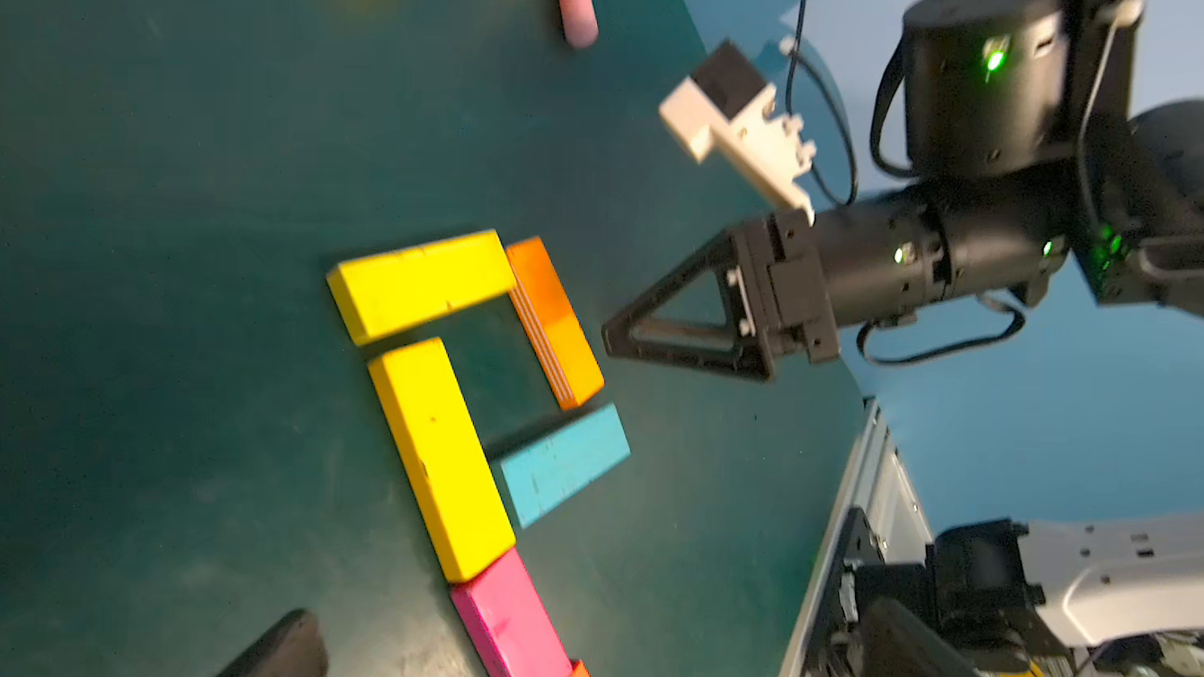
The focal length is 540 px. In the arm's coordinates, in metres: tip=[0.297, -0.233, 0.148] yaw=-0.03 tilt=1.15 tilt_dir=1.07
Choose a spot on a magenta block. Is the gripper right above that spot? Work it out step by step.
Magenta block: at (497, 602)
Where the gripper would land: (301, 601)
Error right in the image: about 0.070 m
Error up in the image: about -0.001 m
Image right, in the arm's axes = (cos(yaw), sin(yaw)) = (cos(-0.03), sin(-0.03)) = (1.000, -0.030)
Image up, in the arm's axes = (-sin(yaw), cos(yaw)) = (0.030, 1.000)
Move = error right * image right + error up * image up = 0.070 * (1.000, -0.030) + (-0.001) * (0.030, 1.000) = (0.070, -0.003) m
Target = tip + move = (0.297, -0.233) + (0.070, -0.003) = (0.367, -0.236) m
Distance to move = sqrt(0.070^2 + (-0.003)^2) = 0.070 m
Lined up (within 0.02 m)? 0.070 >= 0.02, so no
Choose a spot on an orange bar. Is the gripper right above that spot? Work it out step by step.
Orange bar: at (550, 323)
Where the gripper would land: (301, 601)
Error right in the image: about 0.091 m
Error up in the image: about 0.118 m
Image right, in the arm's axes = (cos(yaw), sin(yaw)) = (cos(-0.03), sin(-0.03)) = (1.000, -0.030)
Image up, in the arm's axes = (-sin(yaw), cos(yaw)) = (0.030, 1.000)
Move = error right * image right + error up * image up = 0.091 * (1.000, -0.030) + 0.118 * (0.030, 1.000) = (0.095, 0.115) m
Target = tip + move = (0.297, -0.233) + (0.095, 0.115) = (0.392, -0.118) m
Distance to move = sqrt(0.095^2 + 0.115^2) = 0.149 m
Lined up (within 0.02 m)? 0.149 >= 0.02, so no
